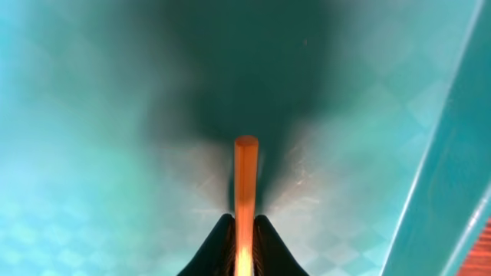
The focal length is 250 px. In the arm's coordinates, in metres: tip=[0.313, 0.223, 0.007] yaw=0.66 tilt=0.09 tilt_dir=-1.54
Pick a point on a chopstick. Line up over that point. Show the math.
Chopstick: pixel (245, 176)
Going straight down, the gripper lands at: (242, 228)
Gap right in the picture ≈ 0.001 m
Gap up in the picture ≈ 0.024 m
Picture right, in the arm's axes = (cos(yaw), sin(yaw)) = (cos(0.66), sin(0.66)) = (0.790, 0.613)
Picture up, in the arm's axes = (-sin(yaw), cos(yaw)) = (-0.613, 0.790)
Move = gap right × picture right + gap up × picture up = 0.001 × (0.790, 0.613) + 0.024 × (-0.613, 0.790) = (-0.014, 0.020) m
Goal = tip + move = (0.313, 0.223) + (-0.014, 0.020) = (0.299, 0.243) m
Distance to move = √((-0.014)² + 0.020²) = 0.024 m
Lined up already (within 0.02 m)? 0.024 ≥ 0.02, so no
